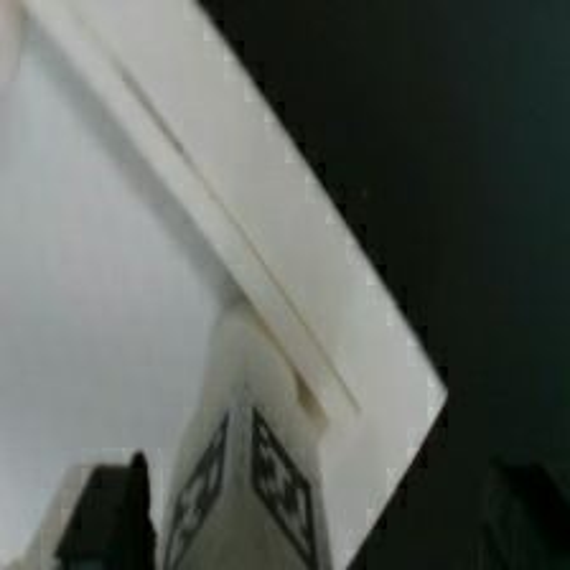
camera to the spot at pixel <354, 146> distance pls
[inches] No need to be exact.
Approximately 6 in.
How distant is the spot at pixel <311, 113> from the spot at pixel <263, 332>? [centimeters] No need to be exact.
5 cm
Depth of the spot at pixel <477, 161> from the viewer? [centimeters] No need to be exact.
I'd say 15 cm.
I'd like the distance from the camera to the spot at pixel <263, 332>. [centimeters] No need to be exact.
Somewhere near 13 cm.
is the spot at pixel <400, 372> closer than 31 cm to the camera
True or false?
True.
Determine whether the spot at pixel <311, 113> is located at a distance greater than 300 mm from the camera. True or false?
False.
